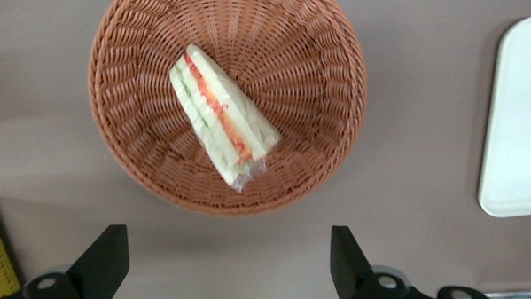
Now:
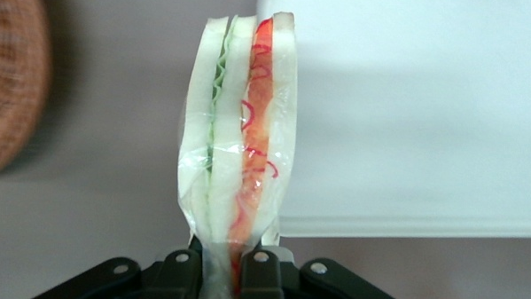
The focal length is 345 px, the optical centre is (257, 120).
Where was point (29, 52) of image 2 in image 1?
[357, 105]
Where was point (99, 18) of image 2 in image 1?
[370, 68]
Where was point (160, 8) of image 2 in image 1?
[417, 55]
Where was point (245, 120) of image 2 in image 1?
out of view
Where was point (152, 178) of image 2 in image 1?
[395, 182]
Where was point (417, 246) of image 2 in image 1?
out of view
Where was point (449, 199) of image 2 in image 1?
out of view
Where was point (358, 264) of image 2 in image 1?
out of view
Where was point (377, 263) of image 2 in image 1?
out of view
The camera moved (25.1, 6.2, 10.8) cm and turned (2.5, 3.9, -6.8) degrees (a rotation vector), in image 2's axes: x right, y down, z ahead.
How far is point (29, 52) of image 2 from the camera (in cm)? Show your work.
Same point in image 1: (357, 105)
Lens distortion: small
Without the rotation = (357, 105) rotated by (-2.5, -3.9, 6.8) degrees = (332, 131)
Disparity in x = 332 - 29 = 303 px
Pixels from centre = 332 - 257 = 75 px
Depth = (focal length * move right - pixels from centre * move ahead) / disparity = (345 * 25.1 - 75 * 10.8) / 303 = (8659.5 - 810) / 303 = 7849.5 / 303 = 25.9 cm
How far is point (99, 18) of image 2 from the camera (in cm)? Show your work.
Same point in image 1: (370, 68)
Lens distortion: small
Without the rotation = (370, 68) rotated by (-2.5, -3.9, 6.8) degrees = (348, 96)
Disparity in x = 348 - 99 = 249 px
Pixels from centre = 348 - 257 = 91 px
Depth = (focal length * move right - pixels from centre * move ahead) / disparity = (345 * 25.1 - 91 * 10.8) / 249 = (8659.5 - 982.8) / 249 = 7676.7 / 249 = 30.8 cm
